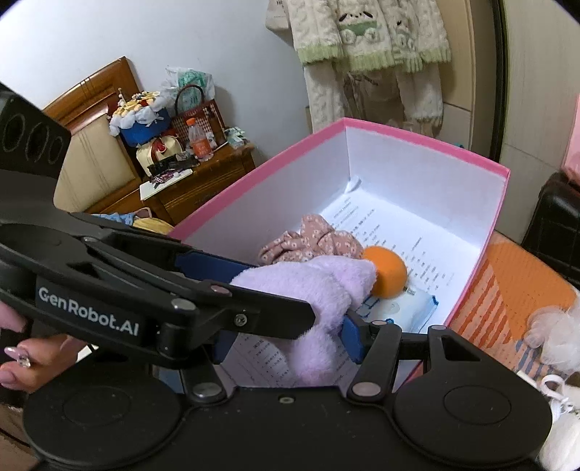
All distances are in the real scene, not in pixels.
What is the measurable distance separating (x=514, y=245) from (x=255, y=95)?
1.285 meters

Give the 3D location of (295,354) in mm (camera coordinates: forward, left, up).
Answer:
(120, -5, -47)

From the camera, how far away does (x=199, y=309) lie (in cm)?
8.0

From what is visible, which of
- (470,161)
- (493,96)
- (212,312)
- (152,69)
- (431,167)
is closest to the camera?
(212,312)

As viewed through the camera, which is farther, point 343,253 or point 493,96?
point 493,96

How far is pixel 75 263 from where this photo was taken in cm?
6.3

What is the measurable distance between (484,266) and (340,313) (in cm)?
22.0

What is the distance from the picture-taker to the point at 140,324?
0.210 feet

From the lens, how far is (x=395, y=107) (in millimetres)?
1079

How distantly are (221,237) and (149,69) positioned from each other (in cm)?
113.7

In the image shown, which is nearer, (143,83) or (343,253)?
(343,253)

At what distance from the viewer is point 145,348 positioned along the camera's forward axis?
0.065 m

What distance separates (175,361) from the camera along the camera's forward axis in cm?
6.8

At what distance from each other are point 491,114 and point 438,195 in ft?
3.239

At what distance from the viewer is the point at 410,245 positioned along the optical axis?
0.281 meters

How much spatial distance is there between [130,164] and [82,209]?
30.0 centimetres

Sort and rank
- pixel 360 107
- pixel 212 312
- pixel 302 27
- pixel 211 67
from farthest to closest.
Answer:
pixel 360 107
pixel 211 67
pixel 302 27
pixel 212 312

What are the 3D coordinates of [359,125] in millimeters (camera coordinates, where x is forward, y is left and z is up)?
(286, -87, 150)

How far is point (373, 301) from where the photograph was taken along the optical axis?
0.230 meters

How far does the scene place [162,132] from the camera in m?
0.932

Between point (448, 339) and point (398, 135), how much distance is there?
0.246 metres

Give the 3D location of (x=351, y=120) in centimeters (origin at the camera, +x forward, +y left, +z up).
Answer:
(29.0, -7.8, 15.8)

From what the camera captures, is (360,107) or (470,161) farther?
(360,107)
